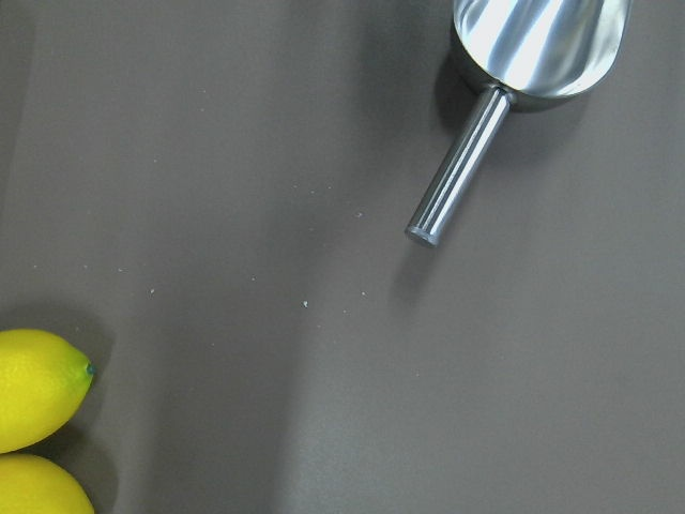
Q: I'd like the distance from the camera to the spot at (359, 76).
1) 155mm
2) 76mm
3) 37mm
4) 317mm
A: 4
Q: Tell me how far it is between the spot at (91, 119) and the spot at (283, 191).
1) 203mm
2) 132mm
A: 2
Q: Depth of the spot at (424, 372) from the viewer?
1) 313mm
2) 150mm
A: 1
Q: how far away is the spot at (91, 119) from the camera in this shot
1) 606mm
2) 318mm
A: 2
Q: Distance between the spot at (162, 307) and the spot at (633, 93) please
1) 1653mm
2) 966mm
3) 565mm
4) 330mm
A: 4
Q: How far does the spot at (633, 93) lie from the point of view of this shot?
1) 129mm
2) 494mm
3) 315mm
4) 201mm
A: 3
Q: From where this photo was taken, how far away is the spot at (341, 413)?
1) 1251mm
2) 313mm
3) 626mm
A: 2
